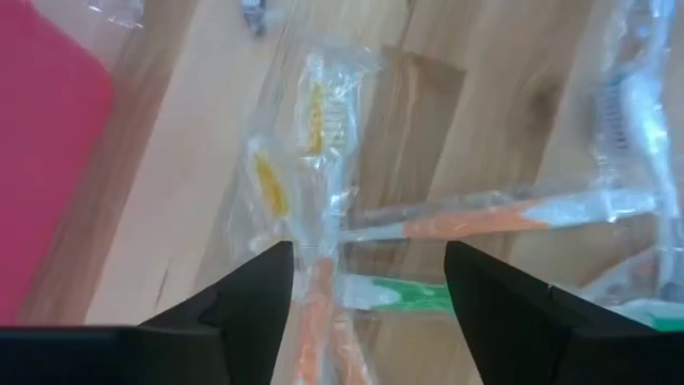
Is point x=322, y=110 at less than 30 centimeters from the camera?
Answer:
Yes
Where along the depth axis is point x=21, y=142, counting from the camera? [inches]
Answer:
5.1 inches, roughly.
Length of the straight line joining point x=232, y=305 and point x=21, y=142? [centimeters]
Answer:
Roughly 12.6 centimeters.
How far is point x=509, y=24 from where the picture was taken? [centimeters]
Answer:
Point x=509, y=24 sits about 15.6 centimeters away.
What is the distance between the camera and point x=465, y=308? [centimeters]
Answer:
Approximately 9.3 centimeters.
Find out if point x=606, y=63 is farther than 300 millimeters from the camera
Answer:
No
